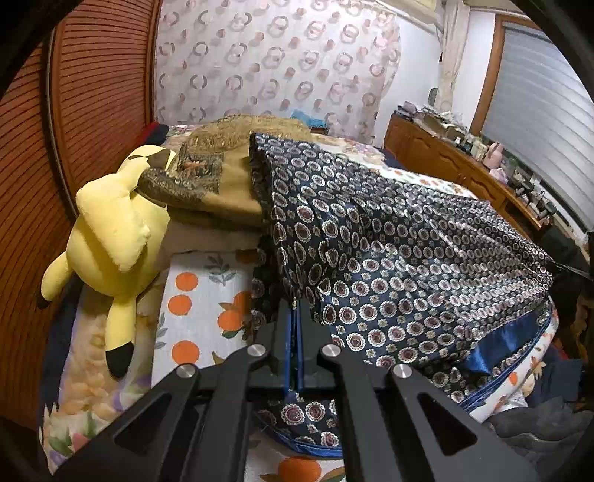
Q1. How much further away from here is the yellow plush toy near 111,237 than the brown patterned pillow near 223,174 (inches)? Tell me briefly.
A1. Around 1.5 in, I think.

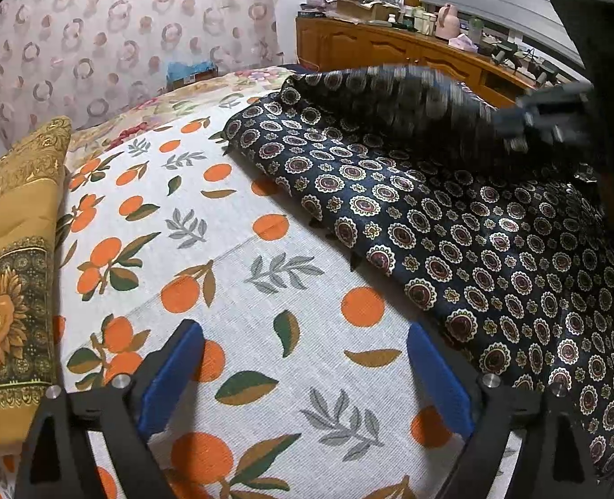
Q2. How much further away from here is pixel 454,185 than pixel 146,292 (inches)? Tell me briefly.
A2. Around 1.6 in, I think.

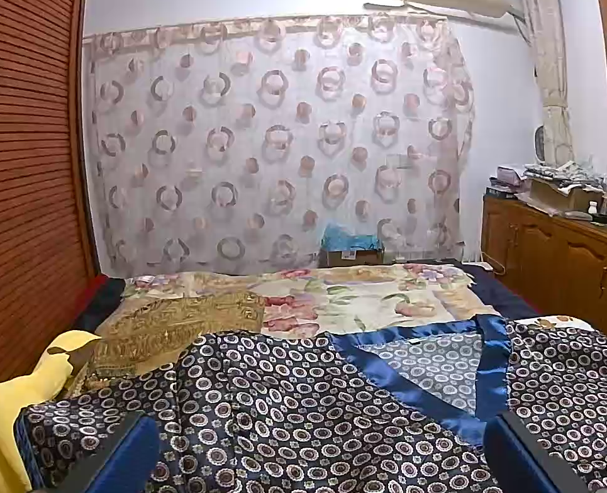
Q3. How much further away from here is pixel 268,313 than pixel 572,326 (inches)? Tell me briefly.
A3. Around 30.3 in, I think.

